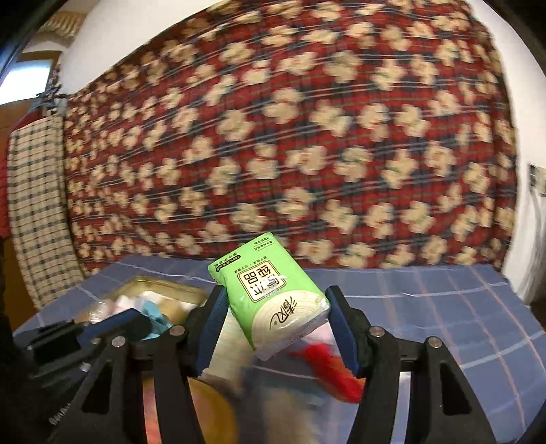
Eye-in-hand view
Operator: distance camera pixel [237, 408]
Robot: Approx. 17.2 cm.
Operator: Is the tabletop @ [443, 307] farther from the camera than pixel [308, 289]?
Robot: Yes.
Operator: So how far away from us is pixel [164, 183] in this picture?
Robot: Approx. 48.0 cm.
Operator: Of pixel [186, 171] and pixel [348, 405], which one is farther from the camera?
Robot: Pixel [186, 171].
Operator: Need depth of pixel [309, 167] from the camera.
Robot: Approx. 40.5 cm.
Operator: Let me know the depth of pixel [188, 151].
Robot: Approx. 43.6 cm.
